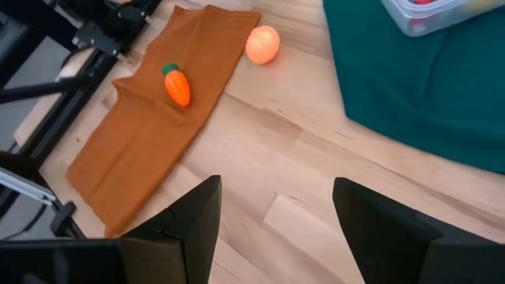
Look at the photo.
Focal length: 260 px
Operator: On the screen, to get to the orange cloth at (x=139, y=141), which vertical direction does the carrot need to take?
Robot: down
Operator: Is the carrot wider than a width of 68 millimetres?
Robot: No
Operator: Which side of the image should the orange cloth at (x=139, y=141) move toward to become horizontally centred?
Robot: right
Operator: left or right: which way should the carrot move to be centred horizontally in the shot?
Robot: right
